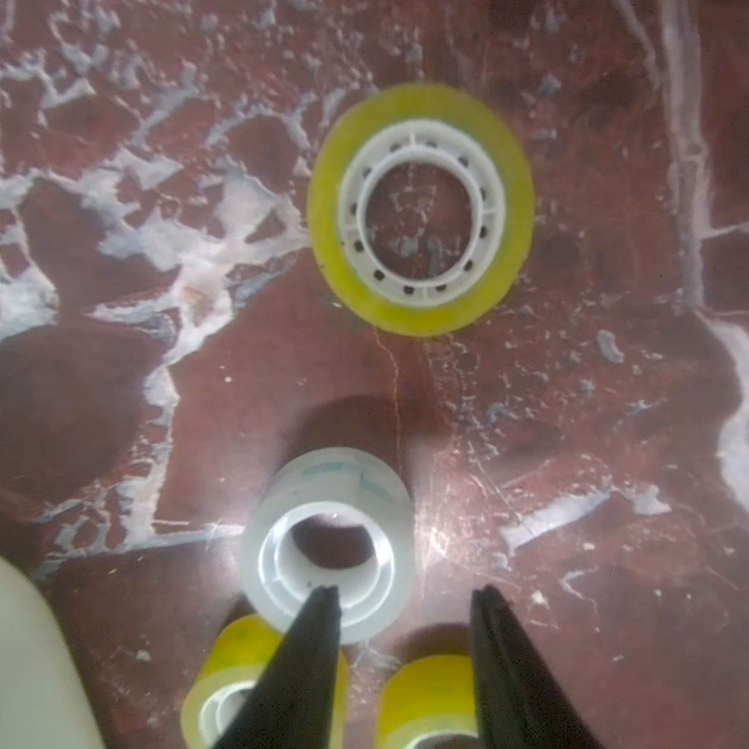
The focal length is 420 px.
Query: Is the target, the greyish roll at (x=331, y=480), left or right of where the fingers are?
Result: left
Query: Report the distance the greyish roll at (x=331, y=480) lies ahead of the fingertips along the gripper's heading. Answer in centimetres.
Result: 2.1 centimetres
